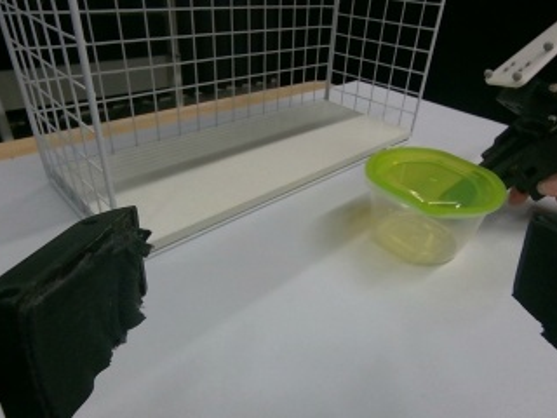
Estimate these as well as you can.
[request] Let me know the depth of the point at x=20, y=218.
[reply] Looks like 12.6 inches.
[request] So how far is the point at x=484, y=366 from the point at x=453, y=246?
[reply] I'd say 3.6 inches.
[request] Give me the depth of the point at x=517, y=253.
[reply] The point at x=517, y=253 sits about 12.3 inches away.
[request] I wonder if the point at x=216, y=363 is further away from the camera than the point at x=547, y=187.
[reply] No
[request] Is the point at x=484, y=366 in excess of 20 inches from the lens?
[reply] No
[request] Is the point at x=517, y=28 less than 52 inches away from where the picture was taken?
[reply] Yes
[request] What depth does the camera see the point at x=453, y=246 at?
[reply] Around 11.1 inches.
